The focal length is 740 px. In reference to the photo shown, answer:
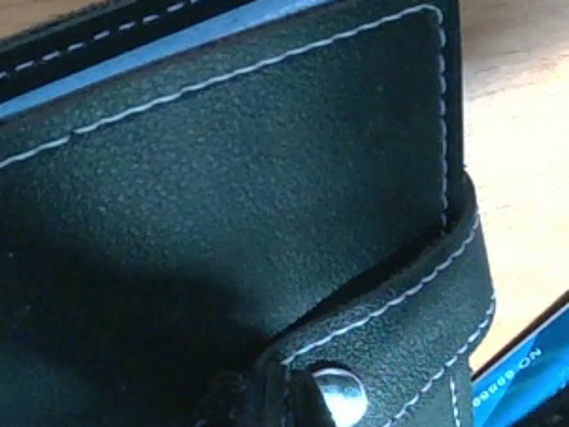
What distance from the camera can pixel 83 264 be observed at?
0.255 feet

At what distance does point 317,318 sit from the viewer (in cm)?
9.9

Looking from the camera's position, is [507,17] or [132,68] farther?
[507,17]

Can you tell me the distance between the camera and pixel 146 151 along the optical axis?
0.246 ft

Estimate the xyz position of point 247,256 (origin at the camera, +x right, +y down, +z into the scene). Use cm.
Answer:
(-0.4, 0.5, 8.8)

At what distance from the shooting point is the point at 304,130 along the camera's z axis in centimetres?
8.3

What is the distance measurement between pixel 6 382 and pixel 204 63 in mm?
41

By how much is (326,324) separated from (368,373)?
0.011 meters

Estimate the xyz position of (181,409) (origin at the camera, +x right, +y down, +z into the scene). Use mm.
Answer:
(-13, 25, 96)

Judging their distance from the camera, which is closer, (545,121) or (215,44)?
(215,44)

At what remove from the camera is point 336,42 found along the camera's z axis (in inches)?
3.14

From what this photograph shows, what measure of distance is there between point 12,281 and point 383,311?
0.048 meters

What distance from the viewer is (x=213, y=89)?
7.5cm

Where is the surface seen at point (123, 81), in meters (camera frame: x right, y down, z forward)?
(-0.016, -0.013, 0.071)

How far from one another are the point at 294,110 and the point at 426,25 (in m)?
0.019

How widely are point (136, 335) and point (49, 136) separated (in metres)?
0.028

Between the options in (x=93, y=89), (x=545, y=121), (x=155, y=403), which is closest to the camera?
(x=93, y=89)

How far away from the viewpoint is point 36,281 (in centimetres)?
7.6

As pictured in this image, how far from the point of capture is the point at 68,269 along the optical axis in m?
0.077

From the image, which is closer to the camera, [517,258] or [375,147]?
[375,147]

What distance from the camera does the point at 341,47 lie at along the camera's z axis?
0.264 feet

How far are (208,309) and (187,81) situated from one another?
2.9 cm

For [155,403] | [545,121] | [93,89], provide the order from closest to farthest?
1. [93,89]
2. [155,403]
3. [545,121]
